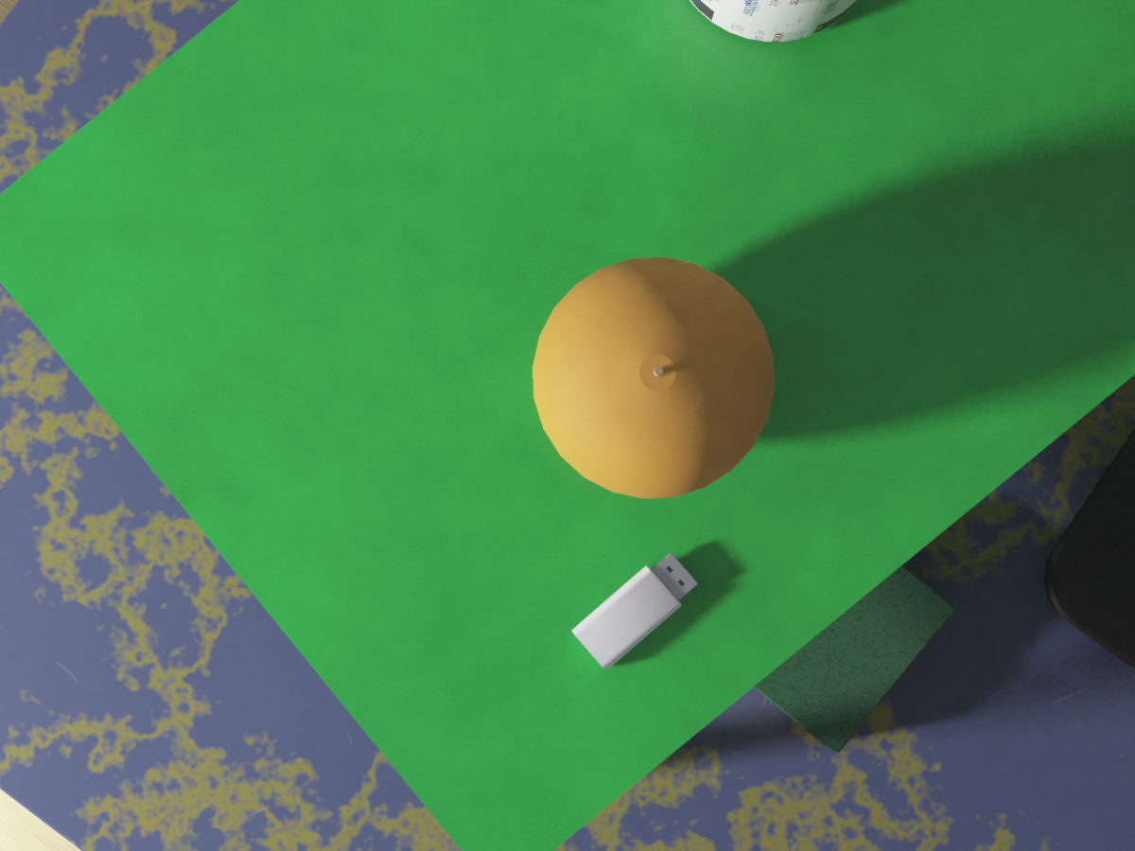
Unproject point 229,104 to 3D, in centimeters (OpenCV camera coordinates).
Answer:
(-11.8, -11.2, 76.2)

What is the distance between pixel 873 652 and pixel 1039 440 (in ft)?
0.922

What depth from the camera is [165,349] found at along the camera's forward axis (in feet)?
2.492

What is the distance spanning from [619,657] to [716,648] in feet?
0.112

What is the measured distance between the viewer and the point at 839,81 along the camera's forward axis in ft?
2.499

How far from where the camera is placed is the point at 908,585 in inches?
40.18

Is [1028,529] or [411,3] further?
[1028,529]

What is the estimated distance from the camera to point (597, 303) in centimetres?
69.7

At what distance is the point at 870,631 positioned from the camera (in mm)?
1020

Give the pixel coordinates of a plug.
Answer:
(635,611)

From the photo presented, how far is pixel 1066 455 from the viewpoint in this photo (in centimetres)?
105.9

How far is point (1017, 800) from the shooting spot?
1.055m

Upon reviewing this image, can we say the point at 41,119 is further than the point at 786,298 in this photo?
Yes

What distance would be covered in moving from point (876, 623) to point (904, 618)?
13 mm

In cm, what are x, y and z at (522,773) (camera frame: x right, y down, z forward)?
(-1.6, 12.0, 75.6)

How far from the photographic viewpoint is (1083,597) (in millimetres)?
1048

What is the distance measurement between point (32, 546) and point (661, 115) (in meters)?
0.448
